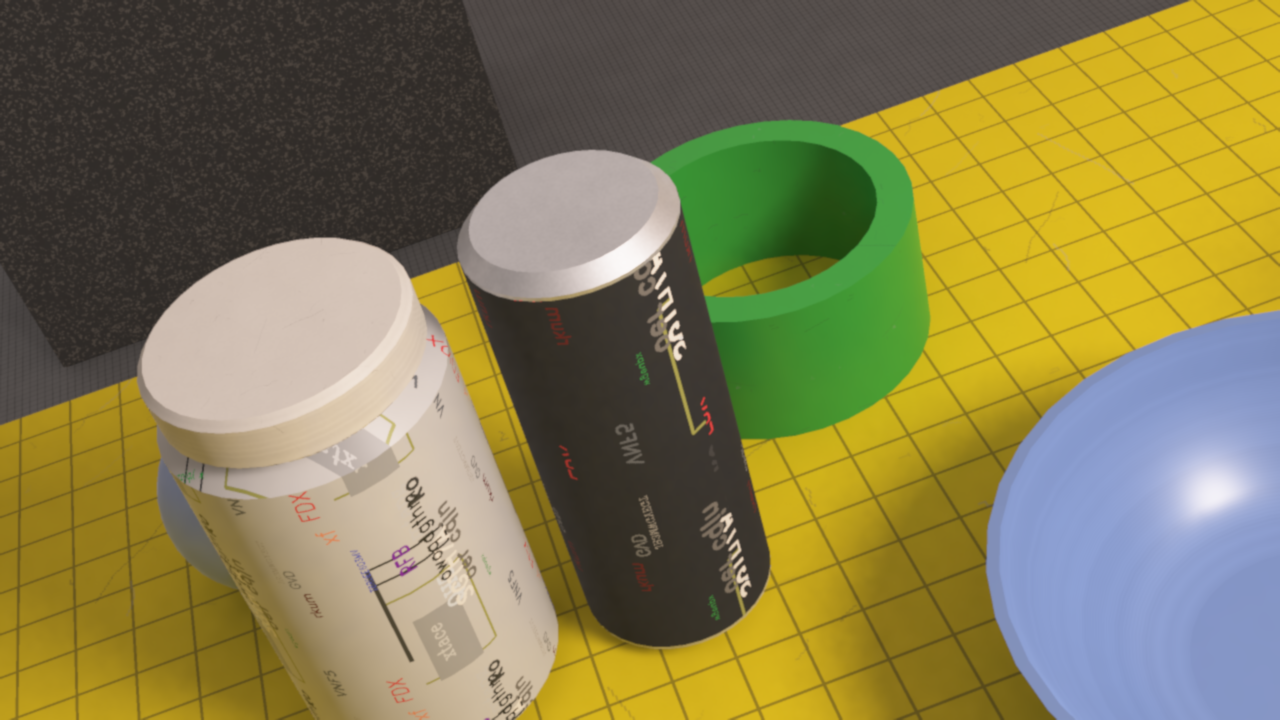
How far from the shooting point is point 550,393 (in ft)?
1.280

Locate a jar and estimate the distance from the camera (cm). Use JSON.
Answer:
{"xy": [350, 485], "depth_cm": 37.2}

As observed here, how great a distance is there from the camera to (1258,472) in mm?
438

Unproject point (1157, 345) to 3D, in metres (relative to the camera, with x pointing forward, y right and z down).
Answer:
(0.435, 0.135, -0.004)

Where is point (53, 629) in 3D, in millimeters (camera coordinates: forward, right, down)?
(513, -180, 83)

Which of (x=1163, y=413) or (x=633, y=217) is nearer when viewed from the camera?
(x=633, y=217)

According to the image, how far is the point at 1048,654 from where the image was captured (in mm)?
390

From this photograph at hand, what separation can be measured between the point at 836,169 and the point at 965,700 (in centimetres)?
18.3

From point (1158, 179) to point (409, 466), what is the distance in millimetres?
297

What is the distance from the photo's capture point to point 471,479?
1.320 feet

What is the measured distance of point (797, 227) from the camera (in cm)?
55.9

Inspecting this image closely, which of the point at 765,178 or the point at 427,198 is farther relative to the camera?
the point at 427,198

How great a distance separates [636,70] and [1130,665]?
1648 mm

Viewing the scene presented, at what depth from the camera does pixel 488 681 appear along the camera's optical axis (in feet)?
1.405

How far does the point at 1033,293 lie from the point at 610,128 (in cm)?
142.0

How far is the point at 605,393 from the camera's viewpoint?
0.387 m

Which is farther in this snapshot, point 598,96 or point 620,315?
point 598,96

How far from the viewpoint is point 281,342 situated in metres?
0.377
